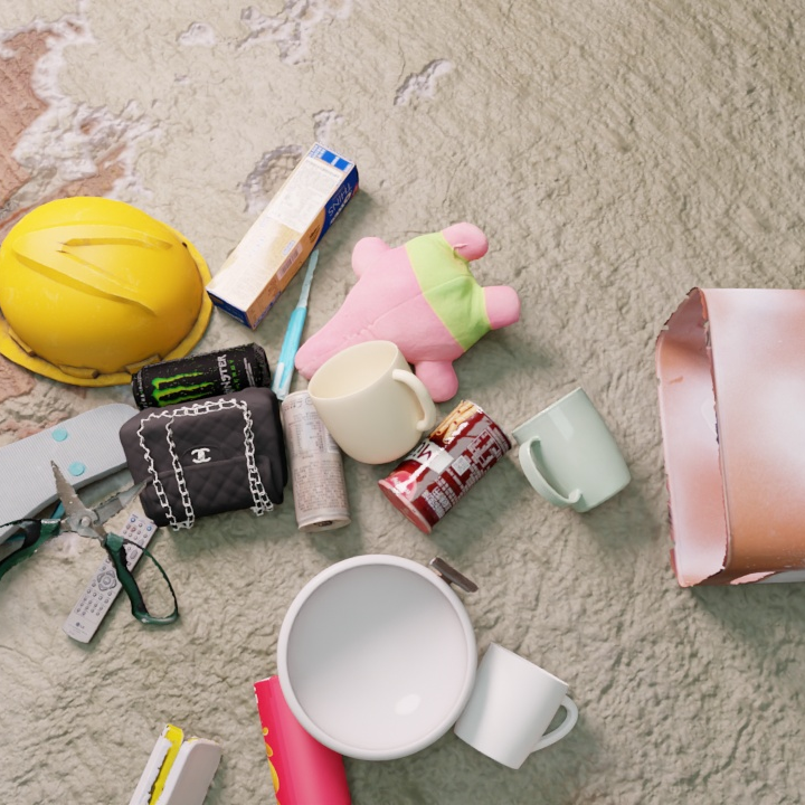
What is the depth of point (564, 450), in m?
0.951
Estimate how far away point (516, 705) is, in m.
0.907
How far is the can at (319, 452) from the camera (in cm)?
102.7
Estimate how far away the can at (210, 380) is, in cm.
105.6
